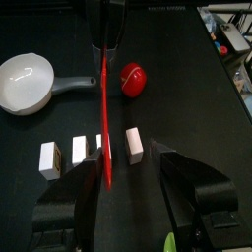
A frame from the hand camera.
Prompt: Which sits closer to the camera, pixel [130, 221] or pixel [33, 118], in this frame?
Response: pixel [130, 221]

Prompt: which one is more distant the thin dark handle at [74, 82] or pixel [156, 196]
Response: the thin dark handle at [74, 82]

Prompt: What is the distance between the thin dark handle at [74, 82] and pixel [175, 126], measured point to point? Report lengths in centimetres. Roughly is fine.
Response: about 24 cm

